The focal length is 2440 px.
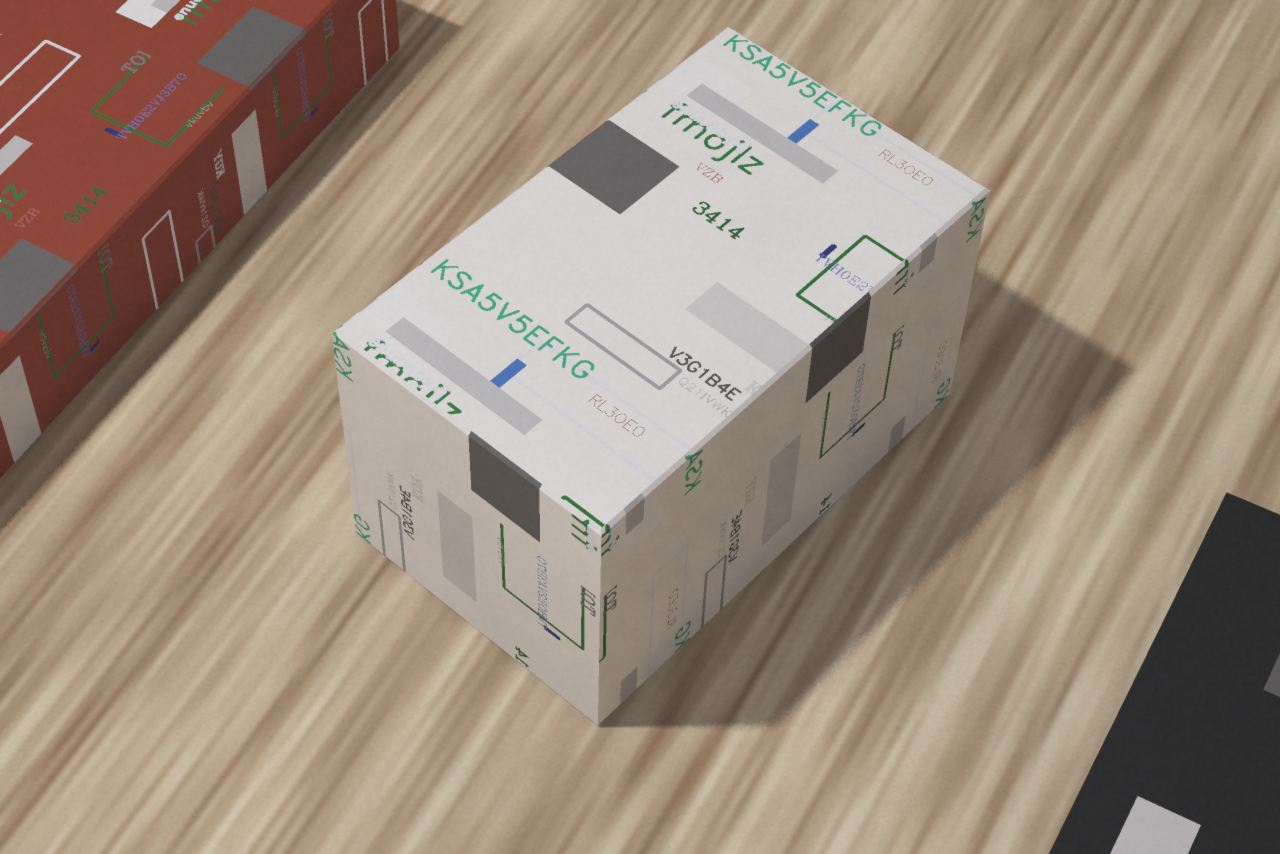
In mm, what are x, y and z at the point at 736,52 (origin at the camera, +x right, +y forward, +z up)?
(20, 515, 79)

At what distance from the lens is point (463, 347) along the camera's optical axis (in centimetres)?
46.4

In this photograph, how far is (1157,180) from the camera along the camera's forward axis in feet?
1.929

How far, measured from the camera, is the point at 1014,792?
0.485m

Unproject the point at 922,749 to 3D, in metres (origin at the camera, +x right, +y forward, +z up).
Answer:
(0.057, 0.490, -0.065)

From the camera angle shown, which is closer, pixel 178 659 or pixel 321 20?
pixel 178 659

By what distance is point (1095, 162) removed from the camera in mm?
591

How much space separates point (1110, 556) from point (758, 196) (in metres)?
0.111

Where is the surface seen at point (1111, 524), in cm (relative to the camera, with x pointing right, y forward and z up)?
(10.2, 52.5, -2.1)

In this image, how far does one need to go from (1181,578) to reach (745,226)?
4.83 inches

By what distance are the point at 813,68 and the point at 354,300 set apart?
13.4 cm

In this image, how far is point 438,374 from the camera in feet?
1.507

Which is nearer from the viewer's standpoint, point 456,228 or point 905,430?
point 905,430

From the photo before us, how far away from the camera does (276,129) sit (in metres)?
0.570

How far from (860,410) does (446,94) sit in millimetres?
154

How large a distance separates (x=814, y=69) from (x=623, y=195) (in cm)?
13.6

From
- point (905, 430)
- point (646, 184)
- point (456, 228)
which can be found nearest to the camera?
point (646, 184)

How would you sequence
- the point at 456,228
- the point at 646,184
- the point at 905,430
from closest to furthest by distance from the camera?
the point at 646,184, the point at 905,430, the point at 456,228

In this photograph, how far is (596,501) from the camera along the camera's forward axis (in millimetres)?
442

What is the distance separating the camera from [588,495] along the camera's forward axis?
1.453 ft

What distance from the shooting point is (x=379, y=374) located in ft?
1.518

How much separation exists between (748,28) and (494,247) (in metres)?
0.163

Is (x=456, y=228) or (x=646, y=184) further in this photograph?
(x=456, y=228)
